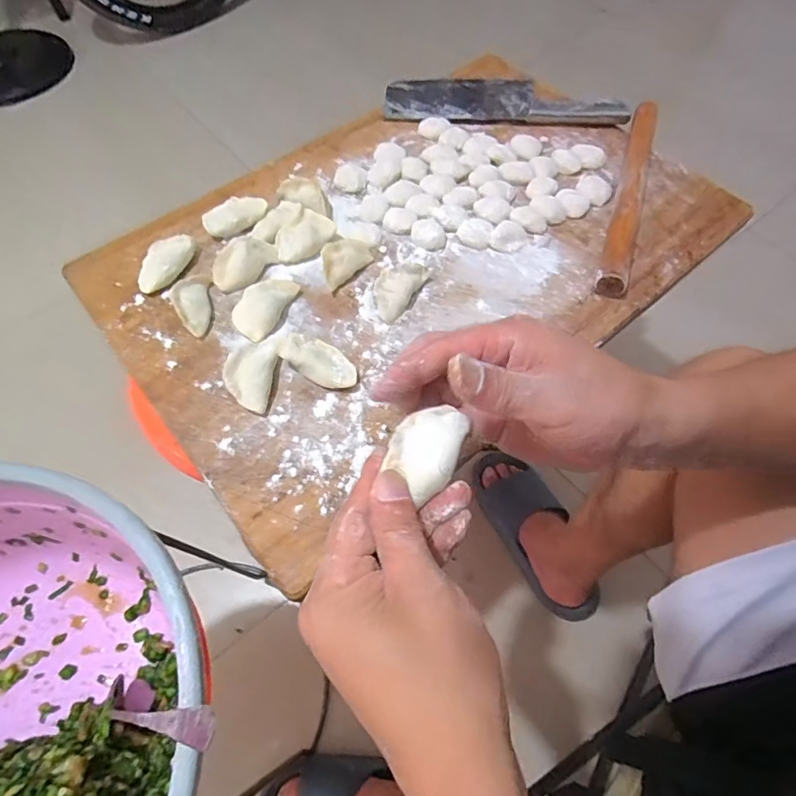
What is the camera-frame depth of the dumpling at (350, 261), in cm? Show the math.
Opposite edges: (325, 281), (371, 249)
Real size across the line of sight ~ 5.2 cm
Size in pixels = sqrt((371 - 325)**2 + (281 - 249)**2) = 56 px
Focal length ~ 490 px
Depth = focal length * real size / size in pixels = 490 * 5.2 / 56 = 45.5 cm
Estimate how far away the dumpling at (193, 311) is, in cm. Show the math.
Opposite edges: (197, 276), (197, 337)
Real size across the line of sight ~ 5.4 cm
Size in pixels = 337 - 276 = 61 px
Depth = focal length * real size / size in pixels = 490 * 5.4 / 61 = 43.4 cm
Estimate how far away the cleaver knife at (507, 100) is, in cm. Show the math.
Opposite edges: (384, 101), (627, 104)
Real size across the line of sight ~ 29.2 cm
Size in pixels = sqrt((627 - 384)**2 + (104 - 101)**2) = 243 px
Depth = focal length * real size / size in pixels = 490 * 29.2 / 243 = 58.9 cm
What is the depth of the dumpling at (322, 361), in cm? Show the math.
Opposite edges: (285, 337), (355, 386)
Real size across the line of sight ~ 7.0 cm
Size in pixels = sqrt((355 - 285)**2 + (386 - 337)**2) = 85 px
Depth = focal length * real size / size in pixels = 490 * 7.0 / 85 = 40.4 cm
